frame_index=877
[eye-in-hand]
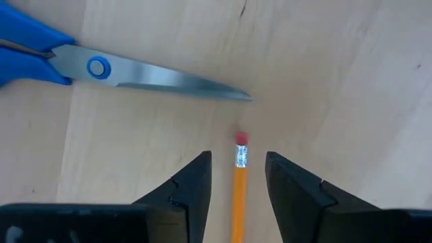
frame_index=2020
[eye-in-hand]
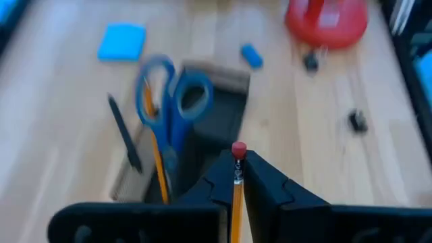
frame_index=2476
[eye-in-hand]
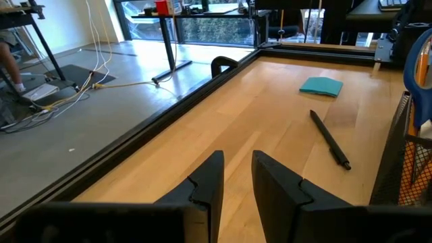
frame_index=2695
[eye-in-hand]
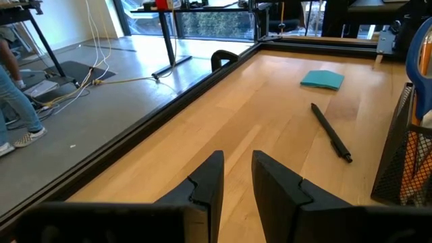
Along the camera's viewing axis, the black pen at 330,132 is 32.3cm out.
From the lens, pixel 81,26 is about 411.5cm away.
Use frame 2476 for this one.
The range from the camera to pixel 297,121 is 38.3cm.
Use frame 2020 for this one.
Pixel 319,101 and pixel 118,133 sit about 32.5cm from each other.
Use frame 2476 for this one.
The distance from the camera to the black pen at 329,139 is 32.6cm.
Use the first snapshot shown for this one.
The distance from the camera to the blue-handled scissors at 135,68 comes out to 11.0cm.
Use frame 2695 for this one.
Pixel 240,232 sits 22.0cm from the camera.
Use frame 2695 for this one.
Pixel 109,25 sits 427.4cm from the camera.
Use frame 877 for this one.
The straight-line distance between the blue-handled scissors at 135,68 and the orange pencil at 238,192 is 9.2cm.
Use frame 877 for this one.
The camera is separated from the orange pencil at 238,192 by 13.3cm.
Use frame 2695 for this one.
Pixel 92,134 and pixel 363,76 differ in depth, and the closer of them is pixel 363,76.
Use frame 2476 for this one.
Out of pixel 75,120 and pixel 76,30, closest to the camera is pixel 75,120.
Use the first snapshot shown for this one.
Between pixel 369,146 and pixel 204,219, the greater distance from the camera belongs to pixel 369,146.
